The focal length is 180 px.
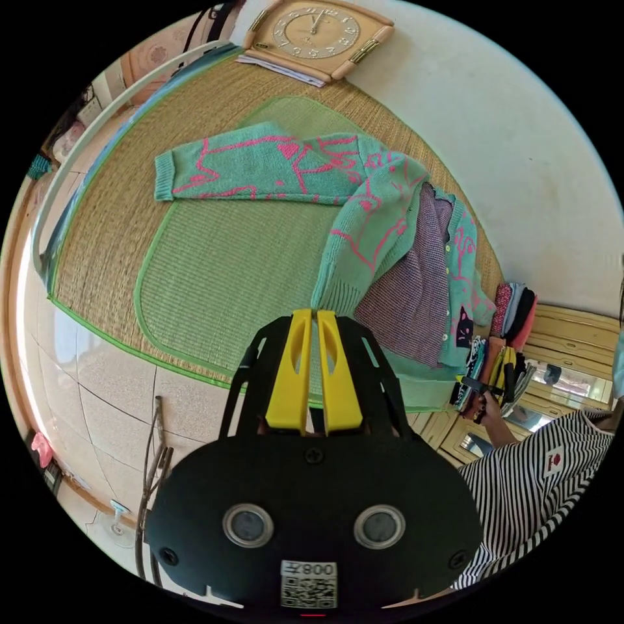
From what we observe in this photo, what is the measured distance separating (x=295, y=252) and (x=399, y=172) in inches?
11.78

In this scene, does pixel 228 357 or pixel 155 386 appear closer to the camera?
pixel 228 357

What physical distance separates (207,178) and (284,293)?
0.240 metres

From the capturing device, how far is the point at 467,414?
1.876 feet

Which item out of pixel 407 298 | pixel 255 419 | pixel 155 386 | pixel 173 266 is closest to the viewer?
pixel 255 419

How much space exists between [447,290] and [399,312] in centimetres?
18.2

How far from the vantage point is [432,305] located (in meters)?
0.430

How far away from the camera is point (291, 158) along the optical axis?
239 millimetres

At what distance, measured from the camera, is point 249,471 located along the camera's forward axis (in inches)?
1.64

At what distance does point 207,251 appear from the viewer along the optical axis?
247 millimetres

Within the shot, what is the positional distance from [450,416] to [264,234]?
1767 mm

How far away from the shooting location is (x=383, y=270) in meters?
0.345

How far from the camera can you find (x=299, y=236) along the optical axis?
302 mm

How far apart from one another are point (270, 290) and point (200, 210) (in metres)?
0.181

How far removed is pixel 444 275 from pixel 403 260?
0.152m

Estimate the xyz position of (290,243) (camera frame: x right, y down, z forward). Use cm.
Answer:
(-4.2, -12.9, 29.8)

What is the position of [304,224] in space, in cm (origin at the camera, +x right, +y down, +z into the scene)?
(-1.8, -16.7, 30.1)

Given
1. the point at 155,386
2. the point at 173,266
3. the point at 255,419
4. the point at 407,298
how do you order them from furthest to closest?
the point at 155,386 → the point at 407,298 → the point at 173,266 → the point at 255,419

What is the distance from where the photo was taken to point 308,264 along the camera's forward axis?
0.314 meters

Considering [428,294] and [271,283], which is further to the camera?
[428,294]

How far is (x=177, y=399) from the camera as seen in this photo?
0.679m

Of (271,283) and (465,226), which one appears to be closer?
(271,283)

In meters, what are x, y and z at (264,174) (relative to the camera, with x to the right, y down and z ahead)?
(-0.085, -0.243, 0.247)
